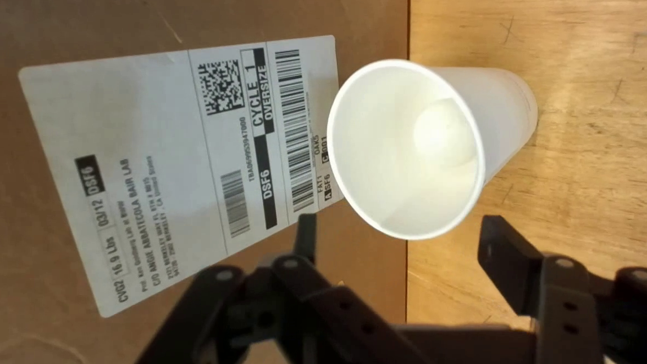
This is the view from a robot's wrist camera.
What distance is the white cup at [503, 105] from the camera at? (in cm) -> 19.6 centimetres.
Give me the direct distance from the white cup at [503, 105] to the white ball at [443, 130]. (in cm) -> 6.4 centimetres.
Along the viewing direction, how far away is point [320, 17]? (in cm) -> 22.2 centimetres.
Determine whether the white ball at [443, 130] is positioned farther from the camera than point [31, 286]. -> Yes.
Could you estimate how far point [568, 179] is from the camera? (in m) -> 0.243 metres.
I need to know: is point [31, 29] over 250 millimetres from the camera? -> No.
